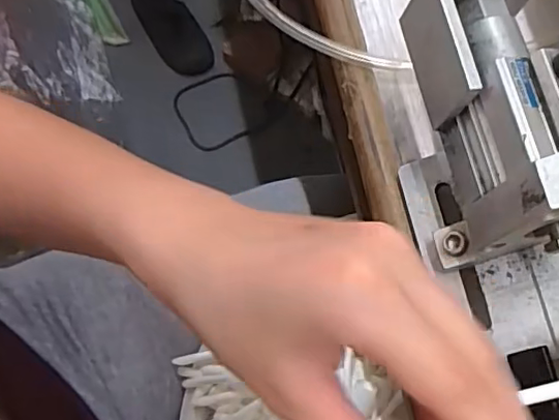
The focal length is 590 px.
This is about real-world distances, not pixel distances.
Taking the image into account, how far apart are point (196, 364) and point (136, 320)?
0.186ft

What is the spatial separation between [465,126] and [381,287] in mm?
118

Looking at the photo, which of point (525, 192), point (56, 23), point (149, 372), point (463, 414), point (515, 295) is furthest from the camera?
point (56, 23)

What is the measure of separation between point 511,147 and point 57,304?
0.351m

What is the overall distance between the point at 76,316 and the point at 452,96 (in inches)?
12.79

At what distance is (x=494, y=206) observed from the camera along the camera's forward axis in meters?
0.230

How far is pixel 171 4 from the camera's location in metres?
1.192

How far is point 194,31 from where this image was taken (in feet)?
3.884

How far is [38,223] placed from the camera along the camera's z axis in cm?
27.2

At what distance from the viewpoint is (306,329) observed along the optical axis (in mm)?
170

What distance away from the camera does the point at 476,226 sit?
0.241 meters

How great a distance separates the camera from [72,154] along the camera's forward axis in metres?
0.275

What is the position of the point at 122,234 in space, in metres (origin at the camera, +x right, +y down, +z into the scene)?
(-0.055, 0.009, 0.224)

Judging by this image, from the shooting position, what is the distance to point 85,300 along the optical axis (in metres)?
0.461

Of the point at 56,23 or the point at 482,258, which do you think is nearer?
the point at 482,258

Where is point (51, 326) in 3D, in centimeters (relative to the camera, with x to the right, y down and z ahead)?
(-15.7, 8.3, 44.3)

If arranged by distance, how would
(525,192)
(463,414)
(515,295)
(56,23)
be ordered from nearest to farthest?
1. (463,414)
2. (525,192)
3. (515,295)
4. (56,23)

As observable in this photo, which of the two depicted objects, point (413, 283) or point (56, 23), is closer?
point (413, 283)

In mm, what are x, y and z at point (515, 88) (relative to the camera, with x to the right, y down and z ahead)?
(94, -48, 223)

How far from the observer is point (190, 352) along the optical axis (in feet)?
1.528

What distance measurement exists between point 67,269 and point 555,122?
384 millimetres

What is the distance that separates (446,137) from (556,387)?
0.385ft

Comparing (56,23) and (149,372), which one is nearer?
(149,372)
